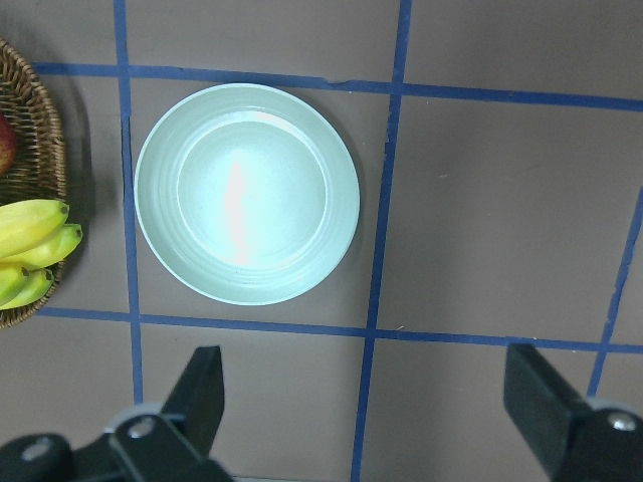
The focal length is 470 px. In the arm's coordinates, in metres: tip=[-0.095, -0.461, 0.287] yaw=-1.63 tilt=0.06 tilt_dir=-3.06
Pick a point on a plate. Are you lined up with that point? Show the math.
Plate: at (246, 190)
Spot straight below the gripper: (346, 204)
Error right in the picture: about -0.090 m
Error up in the picture: about 0.014 m
Picture right, in the arm's axes = (cos(yaw), sin(yaw)) = (cos(-1.63), sin(-1.63)) = (-0.059, -0.998)
Picture up, in the arm's axes = (-sin(yaw), cos(yaw)) = (0.998, -0.059)
Move = error right * picture right + error up * picture up = -0.090 * (-0.059, -0.998) + 0.014 * (0.998, -0.059) = (0.019, 0.089) m
New position = tip + move = (-0.095, -0.461) + (0.019, 0.089) = (-0.076, -0.372) m
Length of the move = sqrt(0.019^2 + 0.089^2) = 0.091 m
Lined up (within 0.02 m)? 0.091 >= 0.02, so no
